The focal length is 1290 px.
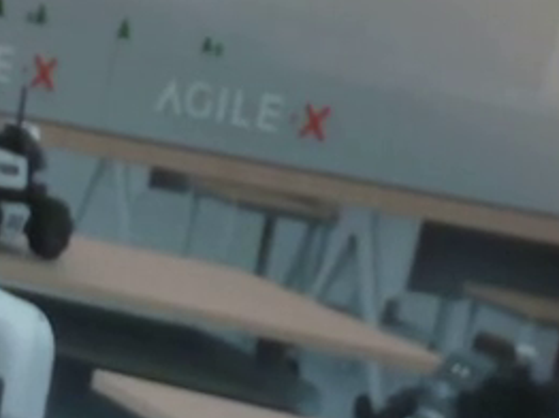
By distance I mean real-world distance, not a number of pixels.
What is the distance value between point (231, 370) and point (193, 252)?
15 mm

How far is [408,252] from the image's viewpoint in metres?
0.146

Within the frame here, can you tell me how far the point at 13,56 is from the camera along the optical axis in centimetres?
16.5

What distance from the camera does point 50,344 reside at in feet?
0.543

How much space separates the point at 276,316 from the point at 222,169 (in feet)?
0.062

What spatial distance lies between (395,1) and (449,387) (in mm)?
43

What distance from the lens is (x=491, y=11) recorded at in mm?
142

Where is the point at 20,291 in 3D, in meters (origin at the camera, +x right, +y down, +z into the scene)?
(-0.034, 0.011, 0.167)

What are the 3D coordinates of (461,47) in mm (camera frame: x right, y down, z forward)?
(19, -17, 143)

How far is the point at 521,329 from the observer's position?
0.461 feet

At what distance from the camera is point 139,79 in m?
0.159

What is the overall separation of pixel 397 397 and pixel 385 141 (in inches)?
1.14

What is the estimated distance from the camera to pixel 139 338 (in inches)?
6.30

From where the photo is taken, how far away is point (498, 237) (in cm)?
14.2

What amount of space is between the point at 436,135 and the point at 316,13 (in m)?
0.020

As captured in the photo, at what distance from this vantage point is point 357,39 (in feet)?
0.486

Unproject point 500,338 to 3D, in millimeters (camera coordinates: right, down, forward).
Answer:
(24, 14, 142)
